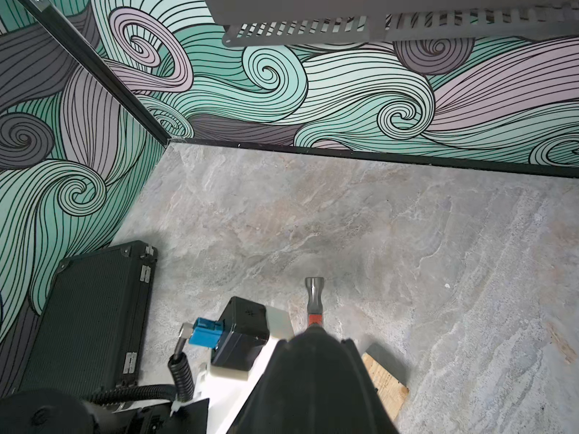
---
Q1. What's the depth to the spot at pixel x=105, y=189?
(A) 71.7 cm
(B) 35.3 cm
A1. A

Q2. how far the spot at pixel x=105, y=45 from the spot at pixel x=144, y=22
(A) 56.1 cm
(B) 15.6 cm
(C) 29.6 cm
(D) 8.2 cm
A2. B

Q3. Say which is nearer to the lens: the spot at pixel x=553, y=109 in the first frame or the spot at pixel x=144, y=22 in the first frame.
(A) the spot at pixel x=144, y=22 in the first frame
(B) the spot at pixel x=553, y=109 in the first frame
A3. B

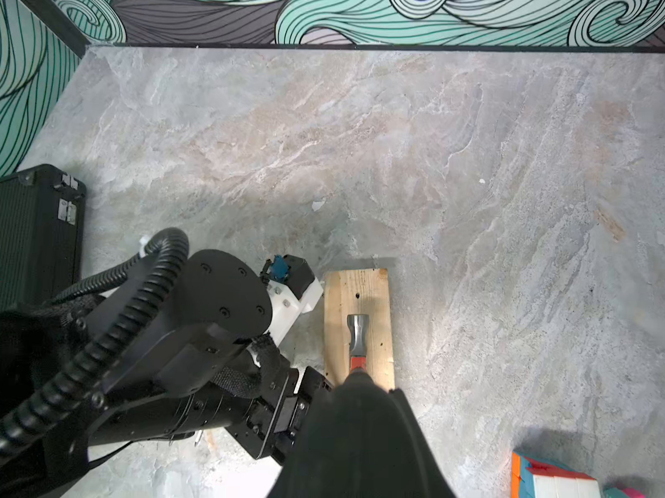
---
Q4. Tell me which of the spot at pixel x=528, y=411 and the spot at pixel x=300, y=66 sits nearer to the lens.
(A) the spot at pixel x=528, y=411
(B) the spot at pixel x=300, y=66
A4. A

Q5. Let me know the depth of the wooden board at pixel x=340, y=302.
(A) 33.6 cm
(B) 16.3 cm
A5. A

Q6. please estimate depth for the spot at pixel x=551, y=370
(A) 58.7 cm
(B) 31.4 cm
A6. B

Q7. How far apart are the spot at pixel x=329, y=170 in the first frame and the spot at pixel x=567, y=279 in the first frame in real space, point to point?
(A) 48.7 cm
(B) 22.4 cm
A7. A

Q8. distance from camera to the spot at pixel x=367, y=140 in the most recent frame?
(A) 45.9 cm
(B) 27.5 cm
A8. A

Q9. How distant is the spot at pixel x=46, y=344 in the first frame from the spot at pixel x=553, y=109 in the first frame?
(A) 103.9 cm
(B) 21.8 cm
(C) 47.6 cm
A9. A

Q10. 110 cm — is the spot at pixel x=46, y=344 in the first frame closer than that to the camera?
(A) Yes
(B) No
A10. A

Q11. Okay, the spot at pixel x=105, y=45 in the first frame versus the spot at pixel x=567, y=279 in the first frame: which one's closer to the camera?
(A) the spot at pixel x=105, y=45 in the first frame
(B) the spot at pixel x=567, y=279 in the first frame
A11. B

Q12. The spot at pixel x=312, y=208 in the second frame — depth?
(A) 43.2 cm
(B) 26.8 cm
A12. A

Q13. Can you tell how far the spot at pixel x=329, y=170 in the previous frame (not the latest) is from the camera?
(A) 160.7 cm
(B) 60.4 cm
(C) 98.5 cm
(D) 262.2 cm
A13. B

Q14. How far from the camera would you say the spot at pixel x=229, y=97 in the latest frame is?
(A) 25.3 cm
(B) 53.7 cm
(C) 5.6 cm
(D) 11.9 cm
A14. B

